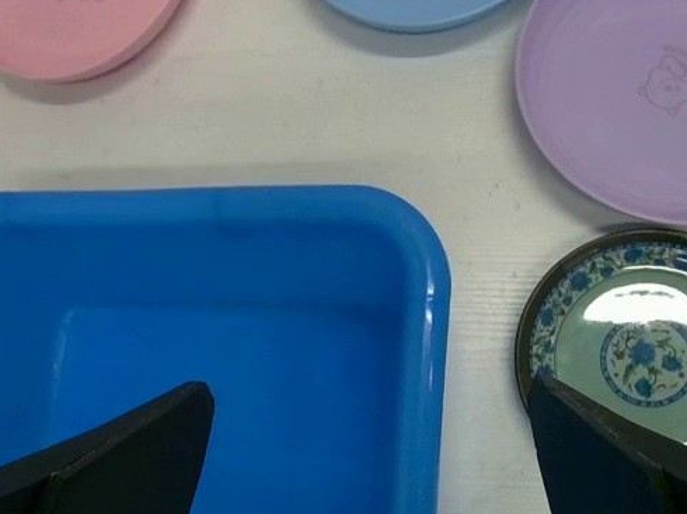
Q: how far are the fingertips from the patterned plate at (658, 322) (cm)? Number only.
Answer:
23.3
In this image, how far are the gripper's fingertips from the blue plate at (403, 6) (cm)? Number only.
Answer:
32.3
